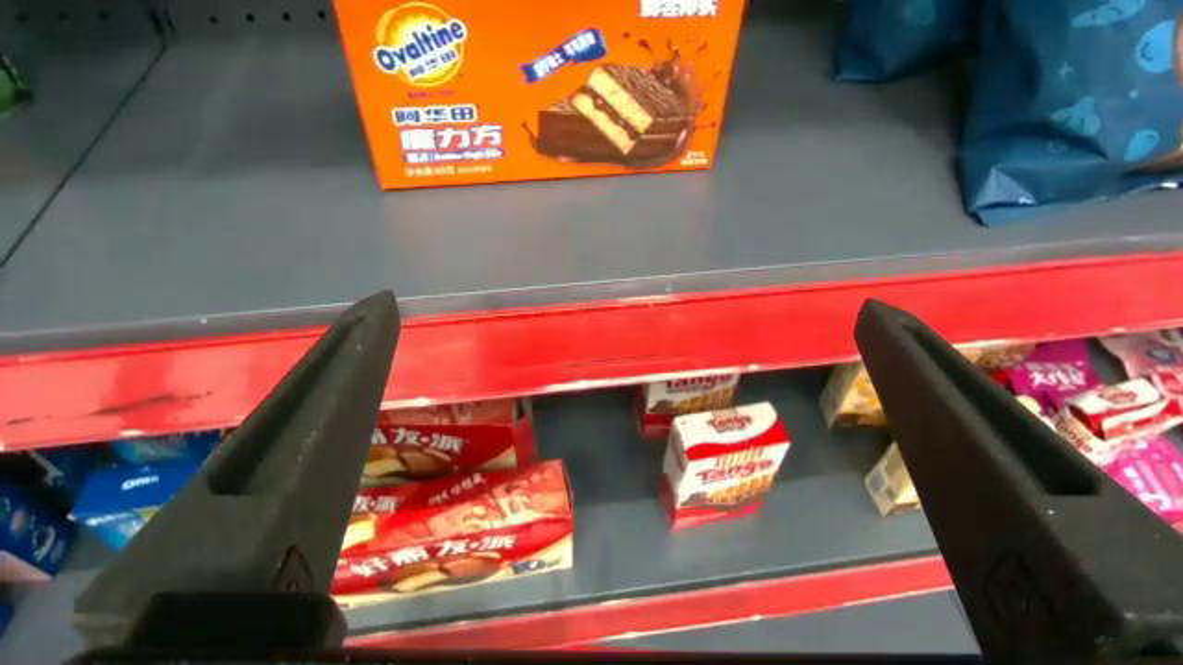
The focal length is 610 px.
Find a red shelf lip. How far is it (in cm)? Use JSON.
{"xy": [104, 394], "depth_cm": 24.9}
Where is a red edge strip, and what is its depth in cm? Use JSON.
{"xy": [803, 593], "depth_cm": 60.1}
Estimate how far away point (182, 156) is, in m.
0.338
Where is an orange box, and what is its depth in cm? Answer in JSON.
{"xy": [527, 89], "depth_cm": 28.2}
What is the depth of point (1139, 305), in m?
0.300
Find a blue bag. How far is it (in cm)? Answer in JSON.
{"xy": [901, 36], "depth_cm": 37.7}
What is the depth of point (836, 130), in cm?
35.9
